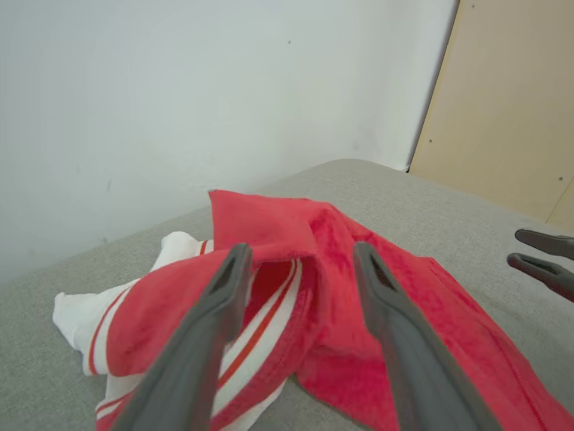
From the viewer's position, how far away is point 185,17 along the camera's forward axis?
0.44 meters

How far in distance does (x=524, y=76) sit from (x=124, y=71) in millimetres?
1142

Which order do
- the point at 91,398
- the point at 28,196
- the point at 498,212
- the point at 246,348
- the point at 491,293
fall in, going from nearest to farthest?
the point at 246,348, the point at 91,398, the point at 491,293, the point at 28,196, the point at 498,212

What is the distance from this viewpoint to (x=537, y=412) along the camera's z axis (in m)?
0.16

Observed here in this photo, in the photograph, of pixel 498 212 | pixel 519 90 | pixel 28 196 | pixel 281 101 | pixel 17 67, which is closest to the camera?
pixel 17 67

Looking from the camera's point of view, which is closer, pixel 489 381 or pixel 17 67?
pixel 489 381

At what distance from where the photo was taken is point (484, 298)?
0.27m

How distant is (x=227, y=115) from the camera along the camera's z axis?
21.65 inches

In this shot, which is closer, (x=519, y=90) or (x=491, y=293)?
(x=491, y=293)

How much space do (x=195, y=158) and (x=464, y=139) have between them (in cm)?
103.6

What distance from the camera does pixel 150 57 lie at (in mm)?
424

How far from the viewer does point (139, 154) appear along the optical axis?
1.511 feet

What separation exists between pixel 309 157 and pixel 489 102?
0.74m

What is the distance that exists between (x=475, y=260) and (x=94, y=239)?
532 mm

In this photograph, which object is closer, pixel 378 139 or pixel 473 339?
pixel 473 339

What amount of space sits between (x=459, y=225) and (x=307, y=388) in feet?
1.10

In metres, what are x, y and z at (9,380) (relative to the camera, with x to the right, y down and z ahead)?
(-0.169, 0.100, 0.168)

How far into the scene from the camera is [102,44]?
1.241ft

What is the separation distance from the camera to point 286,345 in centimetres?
13.3

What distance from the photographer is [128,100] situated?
0.42m

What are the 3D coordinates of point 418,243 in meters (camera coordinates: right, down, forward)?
(0.157, 0.033, 0.343)

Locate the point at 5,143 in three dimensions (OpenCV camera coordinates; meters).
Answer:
(-0.332, -0.084, 0.342)

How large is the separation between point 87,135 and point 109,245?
0.18m
